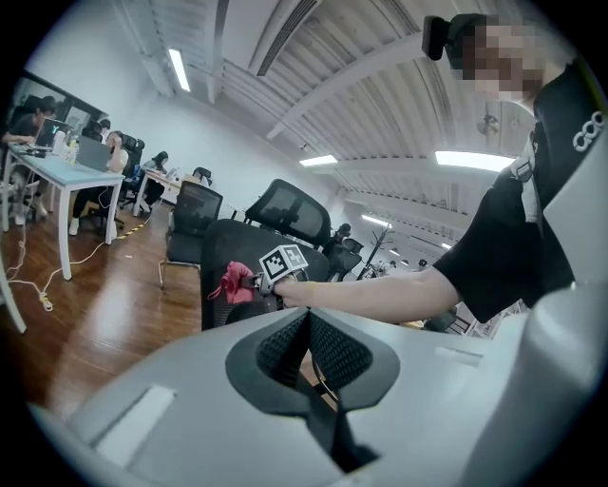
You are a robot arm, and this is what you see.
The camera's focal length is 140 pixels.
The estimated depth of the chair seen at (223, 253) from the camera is 0.367 metres.
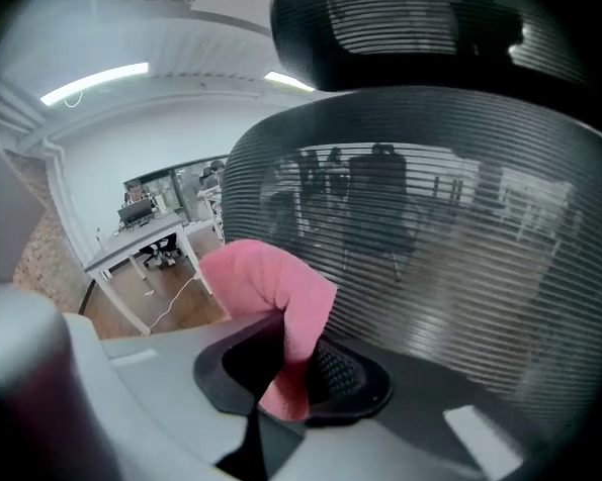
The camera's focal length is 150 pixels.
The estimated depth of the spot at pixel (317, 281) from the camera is 0.103 metres.
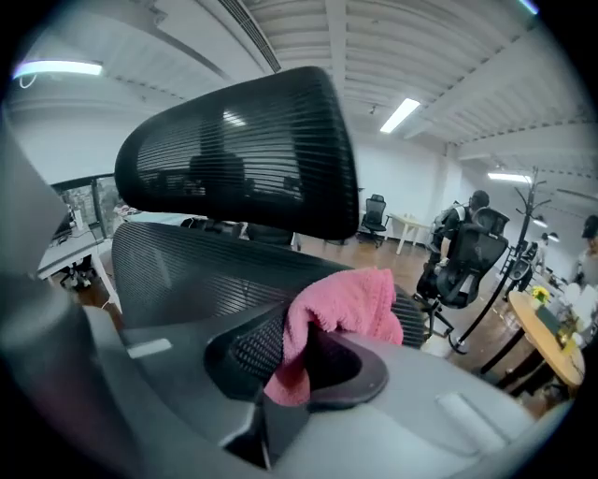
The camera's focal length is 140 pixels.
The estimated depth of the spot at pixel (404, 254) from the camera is 2.688 metres.
